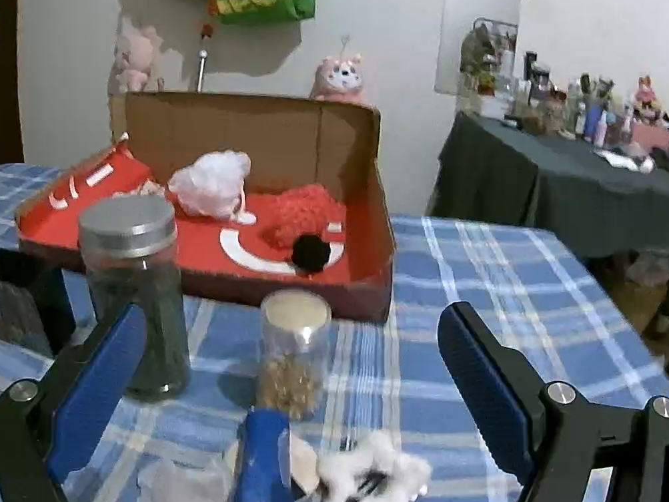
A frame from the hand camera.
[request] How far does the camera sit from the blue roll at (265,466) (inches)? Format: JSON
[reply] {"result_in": 6.9}
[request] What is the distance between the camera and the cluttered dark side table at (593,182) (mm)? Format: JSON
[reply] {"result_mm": 722}
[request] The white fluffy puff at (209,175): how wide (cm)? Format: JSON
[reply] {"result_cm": 9.1}
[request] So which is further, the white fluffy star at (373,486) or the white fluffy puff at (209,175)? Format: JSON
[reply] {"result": "white fluffy puff"}
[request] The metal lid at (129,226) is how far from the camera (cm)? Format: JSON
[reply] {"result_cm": 19.9}
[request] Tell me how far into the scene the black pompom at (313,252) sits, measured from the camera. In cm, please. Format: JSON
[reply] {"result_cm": 39.2}
